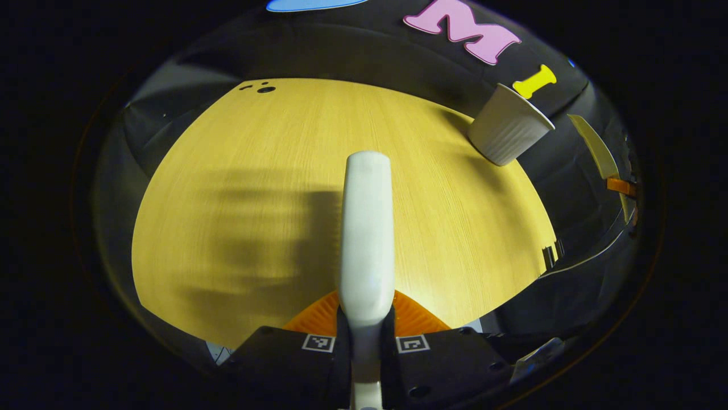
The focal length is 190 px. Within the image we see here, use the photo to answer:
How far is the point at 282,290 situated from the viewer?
0.173 metres

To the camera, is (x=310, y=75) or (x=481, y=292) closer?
(x=481, y=292)

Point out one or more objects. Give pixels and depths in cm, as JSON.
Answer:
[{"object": "garbage bin", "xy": [508, 134], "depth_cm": 34.1}, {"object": "broom", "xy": [367, 228], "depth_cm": 12.2}]

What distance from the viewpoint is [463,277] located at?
24.0 cm

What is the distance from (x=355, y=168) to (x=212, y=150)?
0.961 ft

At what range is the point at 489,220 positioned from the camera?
320 millimetres

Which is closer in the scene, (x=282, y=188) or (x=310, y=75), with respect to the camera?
(x=282, y=188)

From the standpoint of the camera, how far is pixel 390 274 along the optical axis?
11.1 centimetres

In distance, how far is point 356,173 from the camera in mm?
142

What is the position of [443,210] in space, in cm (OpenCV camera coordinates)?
(14.1, 0.5, 29.5)

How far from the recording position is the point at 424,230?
0.870 ft

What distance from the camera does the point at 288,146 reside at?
277 millimetres

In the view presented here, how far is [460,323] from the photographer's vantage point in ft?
0.645

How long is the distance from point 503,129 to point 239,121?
0.653 m

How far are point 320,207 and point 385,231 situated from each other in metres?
0.137

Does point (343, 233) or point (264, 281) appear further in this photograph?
point (264, 281)

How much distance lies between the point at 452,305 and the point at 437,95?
2.472 ft

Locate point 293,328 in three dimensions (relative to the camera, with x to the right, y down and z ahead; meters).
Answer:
(-0.041, 0.081, 0.079)
